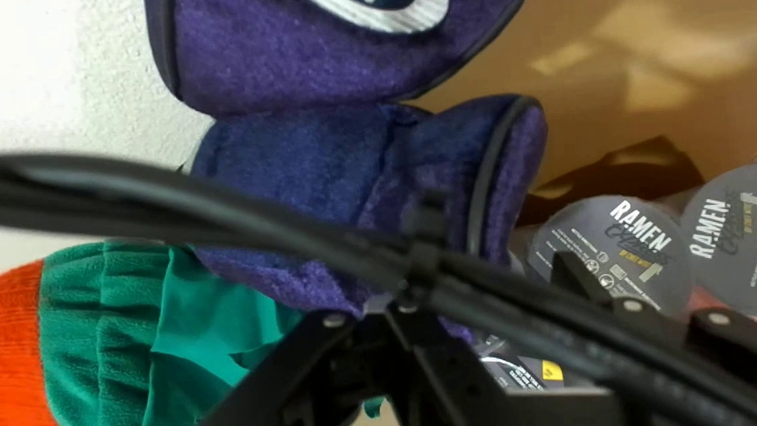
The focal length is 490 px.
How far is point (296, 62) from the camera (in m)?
0.171
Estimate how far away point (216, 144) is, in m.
0.206
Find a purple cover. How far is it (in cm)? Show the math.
Location: (255, 51)
Edge pixels: (154, 54), (474, 54)
Apparent span = 474 - 154 = 320 px
Actual span ≈ 11.9 cm
Depth = focal length * actual span / apparent span = 490 * 11.9 / 320 = 18.2 cm
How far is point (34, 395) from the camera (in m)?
0.282
